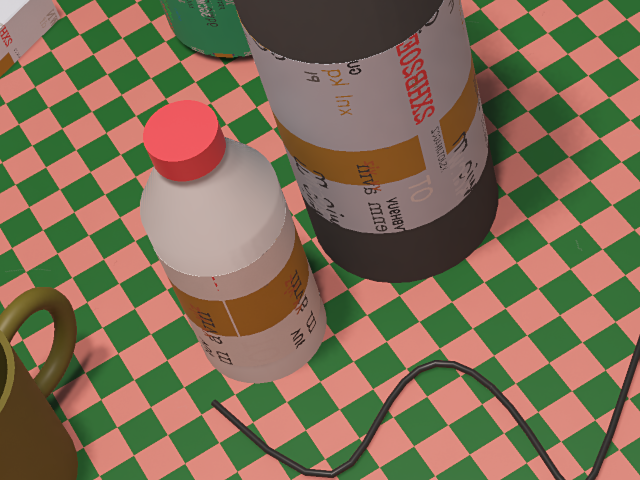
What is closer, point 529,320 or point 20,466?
point 20,466

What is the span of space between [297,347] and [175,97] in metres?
0.178

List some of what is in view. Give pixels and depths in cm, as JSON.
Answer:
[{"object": "mug", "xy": [25, 402], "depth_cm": 73.2}]

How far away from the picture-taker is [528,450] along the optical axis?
751 mm

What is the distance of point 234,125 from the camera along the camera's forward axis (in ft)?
2.899

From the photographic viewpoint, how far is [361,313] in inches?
31.76

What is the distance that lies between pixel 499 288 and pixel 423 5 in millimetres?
167

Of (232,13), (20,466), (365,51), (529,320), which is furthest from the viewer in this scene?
(232,13)

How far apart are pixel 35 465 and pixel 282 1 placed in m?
0.227

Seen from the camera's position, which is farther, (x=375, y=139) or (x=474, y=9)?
(x=474, y=9)

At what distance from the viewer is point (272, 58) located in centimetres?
70.1

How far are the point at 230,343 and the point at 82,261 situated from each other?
118 mm

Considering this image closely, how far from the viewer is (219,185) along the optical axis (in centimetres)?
70.4

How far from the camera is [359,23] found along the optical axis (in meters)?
0.670

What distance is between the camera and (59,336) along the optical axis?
0.789 metres

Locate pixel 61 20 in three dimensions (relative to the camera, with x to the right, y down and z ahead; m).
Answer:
(-0.137, -0.116, 0.948)

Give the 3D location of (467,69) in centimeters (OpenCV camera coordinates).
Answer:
(6.1, -7.0, 74.0)

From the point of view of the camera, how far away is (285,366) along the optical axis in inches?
31.09
